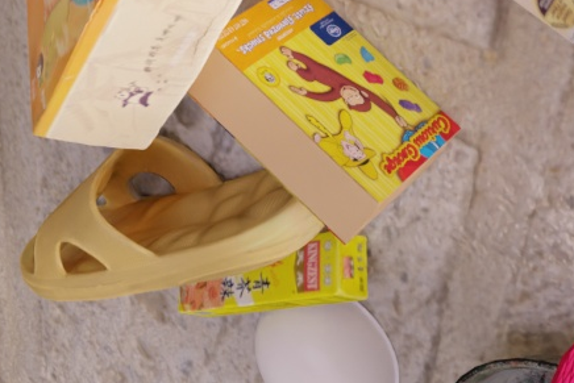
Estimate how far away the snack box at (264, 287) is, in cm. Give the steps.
Edge pixels: (179, 288), (368, 267)
Actual span across the view ~ 12.2 cm
Span in pixels = sqrt((368 - 179)**2 + (288 - 267)**2) = 190 px
Focal length ~ 1210 px
Depth = focal length * actual span / span in pixels = 1210 * 12.2 / 190 = 77.7 cm
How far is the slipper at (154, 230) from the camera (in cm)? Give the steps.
Edge pixels: (21, 276), (313, 214)
Actual span across the view ~ 19.2 cm
Span in pixels = sqrt((313 - 21)**2 + (276 - 214)**2) = 299 px
Depth = focal length * actual span / span in pixels = 1210 * 19.2 / 299 = 77.7 cm
